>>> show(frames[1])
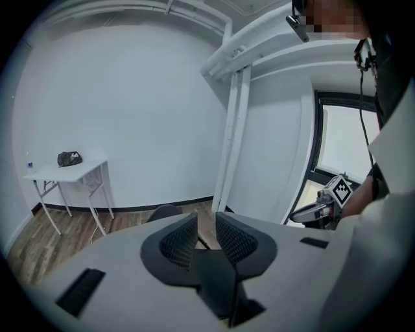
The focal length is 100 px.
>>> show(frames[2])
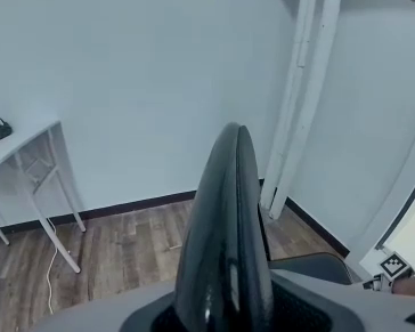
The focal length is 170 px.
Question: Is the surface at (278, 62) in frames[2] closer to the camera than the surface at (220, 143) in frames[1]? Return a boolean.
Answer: true

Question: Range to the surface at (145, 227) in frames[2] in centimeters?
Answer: approximately 119.1 centimeters

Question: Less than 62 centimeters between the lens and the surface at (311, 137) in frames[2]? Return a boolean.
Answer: false

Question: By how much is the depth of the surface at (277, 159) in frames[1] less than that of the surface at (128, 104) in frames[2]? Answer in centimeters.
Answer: 18.8 centimeters

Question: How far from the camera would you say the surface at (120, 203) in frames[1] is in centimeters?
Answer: approximately 102.7 centimeters

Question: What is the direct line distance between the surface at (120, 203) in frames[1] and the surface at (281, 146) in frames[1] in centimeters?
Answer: approximately 203.6 centimeters

